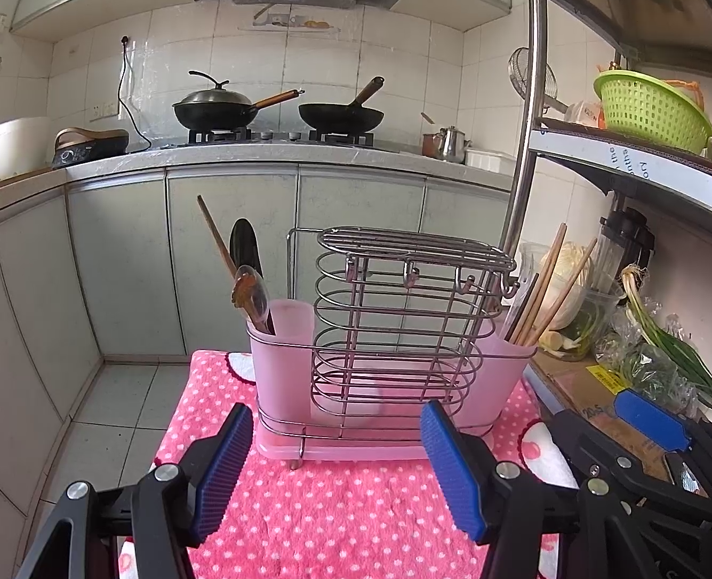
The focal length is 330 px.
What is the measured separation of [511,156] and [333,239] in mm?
1075

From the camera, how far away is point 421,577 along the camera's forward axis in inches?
8.09

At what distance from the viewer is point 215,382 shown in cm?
39.1

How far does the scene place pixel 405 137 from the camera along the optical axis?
1.440 m

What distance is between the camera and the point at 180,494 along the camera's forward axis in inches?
2.47

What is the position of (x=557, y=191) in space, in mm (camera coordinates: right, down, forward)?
(644, -328, 883)

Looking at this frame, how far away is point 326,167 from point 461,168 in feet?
1.412

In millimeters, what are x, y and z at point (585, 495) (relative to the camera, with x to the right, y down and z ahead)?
(65, 54, 60)

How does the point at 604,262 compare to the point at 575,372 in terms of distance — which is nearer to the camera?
the point at 575,372

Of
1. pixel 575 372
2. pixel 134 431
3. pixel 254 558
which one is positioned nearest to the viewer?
pixel 254 558

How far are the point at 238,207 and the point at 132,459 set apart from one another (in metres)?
0.804

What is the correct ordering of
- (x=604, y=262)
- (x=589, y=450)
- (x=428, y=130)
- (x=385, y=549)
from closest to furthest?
(x=589, y=450), (x=385, y=549), (x=604, y=262), (x=428, y=130)

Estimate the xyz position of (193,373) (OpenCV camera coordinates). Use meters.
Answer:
(-0.222, 0.111, 0.398)

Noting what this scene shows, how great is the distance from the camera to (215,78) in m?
1.136

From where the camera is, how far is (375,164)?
92.3 centimetres

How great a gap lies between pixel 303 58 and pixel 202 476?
1.568 meters

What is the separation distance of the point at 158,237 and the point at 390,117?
3.670 feet

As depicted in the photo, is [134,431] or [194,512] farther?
[134,431]

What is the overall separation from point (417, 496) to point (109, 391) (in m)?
1.122

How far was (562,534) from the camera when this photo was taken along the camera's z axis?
57 millimetres

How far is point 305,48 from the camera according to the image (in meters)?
1.166

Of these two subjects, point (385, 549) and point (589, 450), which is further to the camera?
point (385, 549)

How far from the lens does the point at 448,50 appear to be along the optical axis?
4.184 ft
